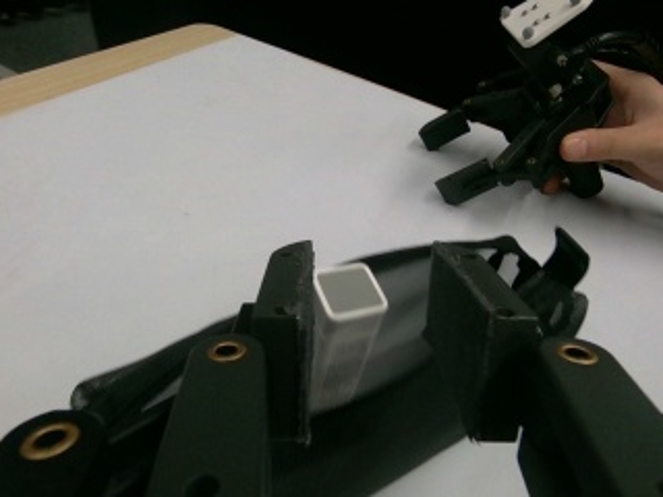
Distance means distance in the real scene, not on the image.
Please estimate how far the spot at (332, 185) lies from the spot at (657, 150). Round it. 22 cm or so.
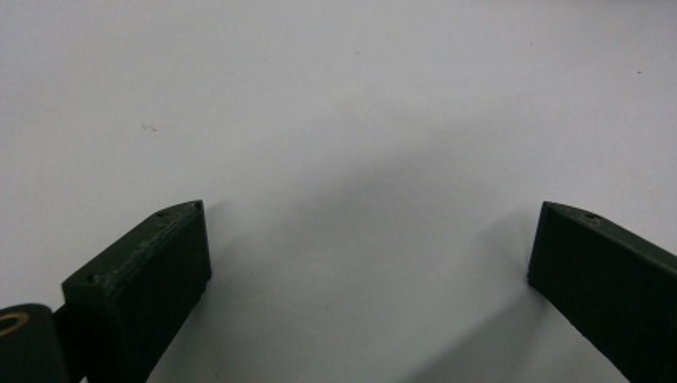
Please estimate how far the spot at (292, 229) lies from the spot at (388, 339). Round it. 4 cm or so.
